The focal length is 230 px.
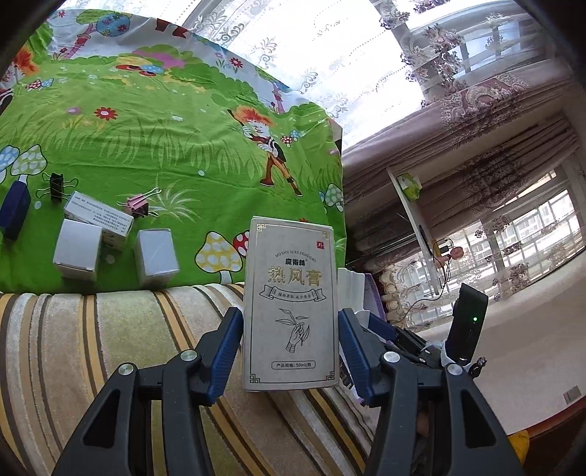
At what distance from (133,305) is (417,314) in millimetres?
1853

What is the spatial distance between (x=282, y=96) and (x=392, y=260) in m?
1.477

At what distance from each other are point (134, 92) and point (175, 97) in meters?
0.083

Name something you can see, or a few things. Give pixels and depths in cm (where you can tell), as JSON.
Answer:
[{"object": "black clip", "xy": [57, 187]}, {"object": "pink binder clip", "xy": [137, 207], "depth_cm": 18.4}, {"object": "tall grey ointment box", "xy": [291, 304], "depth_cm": 11.1}, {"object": "dark blue case", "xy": [15, 211]}]

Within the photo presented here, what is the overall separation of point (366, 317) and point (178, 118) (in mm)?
411

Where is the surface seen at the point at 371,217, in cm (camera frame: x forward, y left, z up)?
(172.4, -66.1, 29.1)

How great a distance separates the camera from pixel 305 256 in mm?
121

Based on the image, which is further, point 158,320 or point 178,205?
point 178,205

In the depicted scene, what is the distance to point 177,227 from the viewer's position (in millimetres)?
238

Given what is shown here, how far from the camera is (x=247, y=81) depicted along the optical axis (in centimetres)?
47.9

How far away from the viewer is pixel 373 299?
1.749 feet

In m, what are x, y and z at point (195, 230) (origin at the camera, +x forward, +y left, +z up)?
(0.255, 0.112, 0.028)

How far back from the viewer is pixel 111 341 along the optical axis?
101 millimetres

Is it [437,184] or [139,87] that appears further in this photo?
[437,184]

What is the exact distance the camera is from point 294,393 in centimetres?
14.9

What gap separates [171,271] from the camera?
0.178 meters

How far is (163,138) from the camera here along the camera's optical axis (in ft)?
0.852

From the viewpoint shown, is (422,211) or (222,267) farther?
(422,211)
